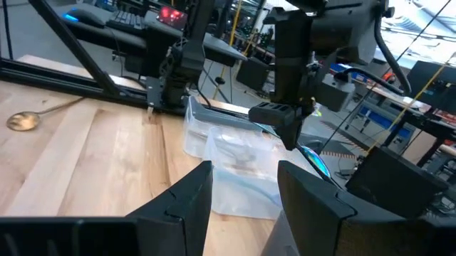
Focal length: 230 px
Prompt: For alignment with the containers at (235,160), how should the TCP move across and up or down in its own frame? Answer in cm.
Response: 0.7 cm right, 18.3 cm down

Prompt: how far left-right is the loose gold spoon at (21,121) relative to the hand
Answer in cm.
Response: 33.7 cm left

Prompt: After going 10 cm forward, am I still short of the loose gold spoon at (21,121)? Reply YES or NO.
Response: YES

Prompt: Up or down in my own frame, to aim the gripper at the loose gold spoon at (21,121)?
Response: down

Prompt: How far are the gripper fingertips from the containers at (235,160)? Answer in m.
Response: around 0.394 m

